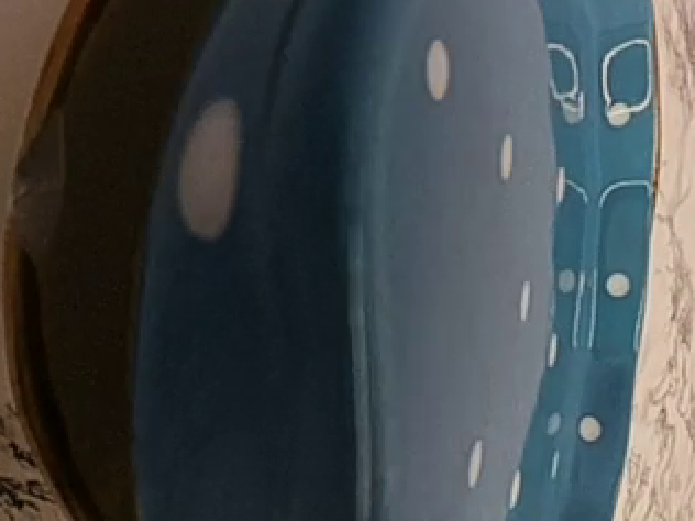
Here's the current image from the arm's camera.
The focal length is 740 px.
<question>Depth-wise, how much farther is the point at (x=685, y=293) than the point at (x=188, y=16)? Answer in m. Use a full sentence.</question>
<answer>The front-to-back separation from the point at (x=188, y=16) back to the point at (x=685, y=293) is 0.312 metres.</answer>
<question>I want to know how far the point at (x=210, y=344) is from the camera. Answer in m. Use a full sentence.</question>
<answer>From where the picture was taken, the point at (x=210, y=344) is about 0.056 metres away.</answer>
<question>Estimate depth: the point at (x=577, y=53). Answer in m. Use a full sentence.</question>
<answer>The point at (x=577, y=53) sits 0.146 metres from the camera.</answer>
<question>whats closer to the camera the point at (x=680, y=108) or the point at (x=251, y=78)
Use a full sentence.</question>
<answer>Of the point at (x=680, y=108) and the point at (x=251, y=78), the one in front from the camera's view is the point at (x=251, y=78).</answer>
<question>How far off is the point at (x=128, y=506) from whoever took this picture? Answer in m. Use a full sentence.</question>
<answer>The point at (x=128, y=506) sits 0.088 metres from the camera.</answer>
